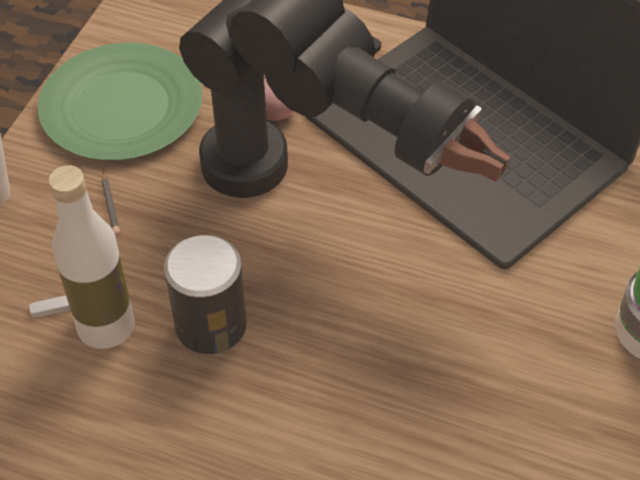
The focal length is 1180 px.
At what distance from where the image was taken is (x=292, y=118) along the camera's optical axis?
1404mm

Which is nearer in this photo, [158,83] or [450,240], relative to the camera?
[450,240]

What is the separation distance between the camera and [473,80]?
142.4cm

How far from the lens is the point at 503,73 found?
1421 millimetres

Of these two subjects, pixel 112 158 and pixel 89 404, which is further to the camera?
pixel 112 158

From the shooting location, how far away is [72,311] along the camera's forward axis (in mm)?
1172

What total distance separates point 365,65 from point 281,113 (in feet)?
0.910

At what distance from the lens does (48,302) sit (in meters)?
1.231

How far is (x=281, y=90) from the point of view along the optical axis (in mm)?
1147

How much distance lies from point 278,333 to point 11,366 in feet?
0.892

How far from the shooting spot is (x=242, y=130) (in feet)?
4.159

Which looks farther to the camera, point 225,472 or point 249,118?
point 249,118

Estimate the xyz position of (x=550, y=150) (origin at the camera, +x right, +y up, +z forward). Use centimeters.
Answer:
(26.4, 10.2, 135.2)

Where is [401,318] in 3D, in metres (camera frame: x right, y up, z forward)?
(0.085, -0.082, 1.226)

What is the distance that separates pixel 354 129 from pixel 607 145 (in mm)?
291

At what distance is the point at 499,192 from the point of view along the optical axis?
131.5 centimetres

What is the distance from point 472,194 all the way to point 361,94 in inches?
10.28

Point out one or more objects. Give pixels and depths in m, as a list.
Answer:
- pencil (110, 205): 1.314 m
- laptop (532, 110): 1.391 m
